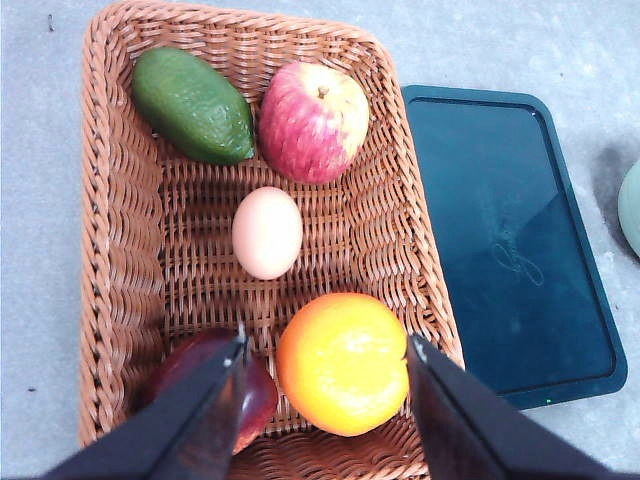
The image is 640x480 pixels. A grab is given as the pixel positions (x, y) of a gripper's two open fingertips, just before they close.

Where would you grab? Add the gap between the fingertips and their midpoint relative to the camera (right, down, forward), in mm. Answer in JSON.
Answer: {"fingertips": [[213, 237], [309, 245]], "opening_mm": 63, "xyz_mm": [-46, 1, 298]}

